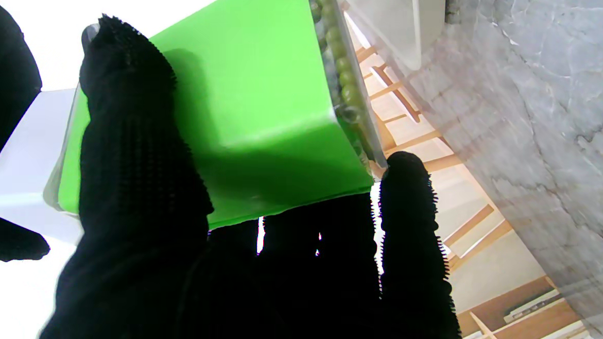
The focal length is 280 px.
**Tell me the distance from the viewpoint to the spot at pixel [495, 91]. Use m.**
0.279 metres.

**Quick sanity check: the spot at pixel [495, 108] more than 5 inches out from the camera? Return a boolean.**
True

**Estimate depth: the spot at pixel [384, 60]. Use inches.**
22.2 inches.

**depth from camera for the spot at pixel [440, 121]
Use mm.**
457 millimetres.

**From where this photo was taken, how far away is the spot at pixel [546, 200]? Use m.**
0.299 metres.

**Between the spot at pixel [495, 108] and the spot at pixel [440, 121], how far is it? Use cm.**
16.3 centimetres.

